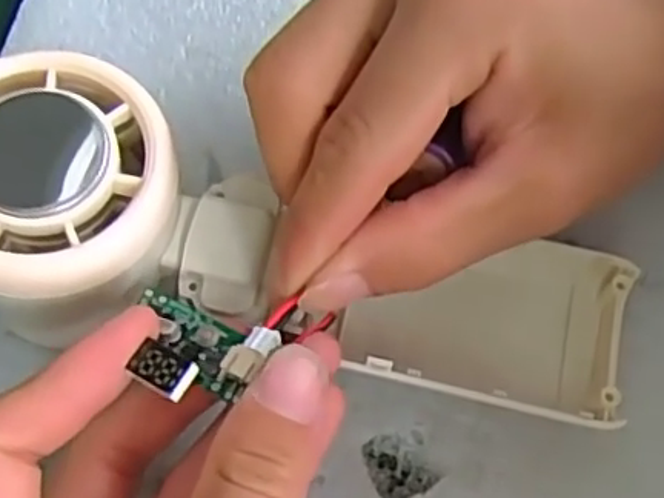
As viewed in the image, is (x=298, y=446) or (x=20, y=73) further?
(x=20, y=73)

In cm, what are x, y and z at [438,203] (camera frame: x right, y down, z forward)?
(2.2, -0.9, 18.5)

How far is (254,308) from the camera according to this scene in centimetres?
20.5

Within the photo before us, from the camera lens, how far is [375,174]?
0.583 feet

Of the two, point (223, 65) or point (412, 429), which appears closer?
point (412, 429)

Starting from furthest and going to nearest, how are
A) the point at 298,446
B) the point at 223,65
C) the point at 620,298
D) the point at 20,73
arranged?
the point at 223,65, the point at 620,298, the point at 20,73, the point at 298,446

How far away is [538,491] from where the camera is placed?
0.729 ft

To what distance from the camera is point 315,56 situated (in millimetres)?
178

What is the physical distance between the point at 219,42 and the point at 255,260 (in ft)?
0.285

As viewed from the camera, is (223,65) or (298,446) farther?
(223,65)

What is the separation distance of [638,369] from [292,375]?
103 mm

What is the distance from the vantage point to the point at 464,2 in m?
0.169

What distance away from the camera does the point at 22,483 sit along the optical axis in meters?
0.168

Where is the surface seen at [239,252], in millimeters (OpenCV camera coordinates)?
(-22, 1, 206)

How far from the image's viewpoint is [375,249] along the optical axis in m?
0.186

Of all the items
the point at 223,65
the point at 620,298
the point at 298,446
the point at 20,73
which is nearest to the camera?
the point at 298,446

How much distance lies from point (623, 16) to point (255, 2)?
11.9 cm

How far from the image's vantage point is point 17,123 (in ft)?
0.627

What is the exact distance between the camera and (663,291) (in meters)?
0.240

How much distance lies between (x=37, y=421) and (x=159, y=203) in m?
0.052

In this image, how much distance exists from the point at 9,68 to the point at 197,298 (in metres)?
0.066

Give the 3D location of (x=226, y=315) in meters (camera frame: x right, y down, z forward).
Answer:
(-0.024, 0.015, 0.203)

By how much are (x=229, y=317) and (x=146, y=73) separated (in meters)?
0.093
